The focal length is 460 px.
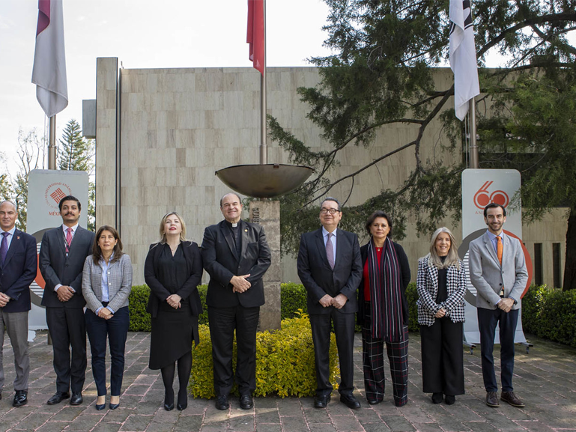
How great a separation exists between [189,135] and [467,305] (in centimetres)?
699

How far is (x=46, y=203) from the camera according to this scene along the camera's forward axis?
6215 millimetres

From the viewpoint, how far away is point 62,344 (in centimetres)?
404

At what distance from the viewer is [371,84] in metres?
8.47

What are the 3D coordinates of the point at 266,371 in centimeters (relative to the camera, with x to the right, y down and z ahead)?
(-20, 142, 422)

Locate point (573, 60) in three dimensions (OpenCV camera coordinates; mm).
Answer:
(4896, -2681, 8236)

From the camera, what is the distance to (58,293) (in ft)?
12.9

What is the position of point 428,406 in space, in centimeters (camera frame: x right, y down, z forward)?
(124, 168, 415)

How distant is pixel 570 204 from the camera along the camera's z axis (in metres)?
7.60

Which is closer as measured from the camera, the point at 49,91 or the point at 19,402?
the point at 19,402

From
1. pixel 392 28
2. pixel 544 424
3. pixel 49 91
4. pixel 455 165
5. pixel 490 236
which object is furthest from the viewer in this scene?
pixel 455 165

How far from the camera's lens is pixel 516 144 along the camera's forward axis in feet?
21.1

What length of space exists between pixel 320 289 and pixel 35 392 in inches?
117

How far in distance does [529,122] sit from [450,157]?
4817mm

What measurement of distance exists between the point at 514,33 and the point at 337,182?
13.3 ft

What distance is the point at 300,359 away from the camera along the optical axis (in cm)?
427

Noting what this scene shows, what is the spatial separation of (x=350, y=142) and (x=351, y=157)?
0.34 meters

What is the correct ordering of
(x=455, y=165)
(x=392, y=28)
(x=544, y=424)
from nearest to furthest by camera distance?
(x=544, y=424), (x=392, y=28), (x=455, y=165)

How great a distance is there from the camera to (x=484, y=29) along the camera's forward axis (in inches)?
324

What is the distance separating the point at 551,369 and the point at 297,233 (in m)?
4.60

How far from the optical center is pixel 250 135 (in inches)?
419

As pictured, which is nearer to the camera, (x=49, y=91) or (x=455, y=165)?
(x=49, y=91)

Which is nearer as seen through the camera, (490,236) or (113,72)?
(490,236)
